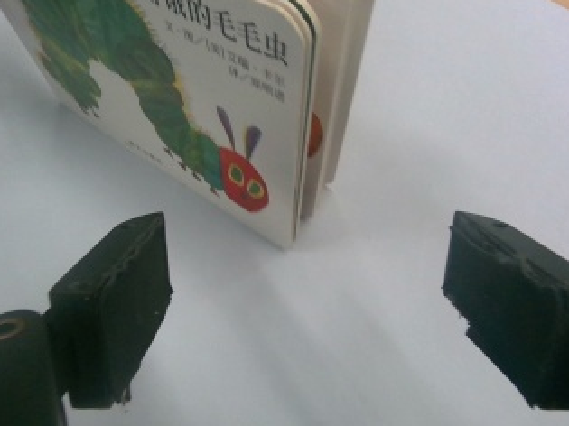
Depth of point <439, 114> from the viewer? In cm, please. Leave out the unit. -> 24.5
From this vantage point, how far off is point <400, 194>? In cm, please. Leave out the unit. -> 21.6
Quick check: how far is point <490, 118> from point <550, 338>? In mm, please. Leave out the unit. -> 211
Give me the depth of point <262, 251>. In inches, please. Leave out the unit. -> 7.8
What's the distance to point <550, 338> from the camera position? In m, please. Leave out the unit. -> 0.067
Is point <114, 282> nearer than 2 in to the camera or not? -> No.
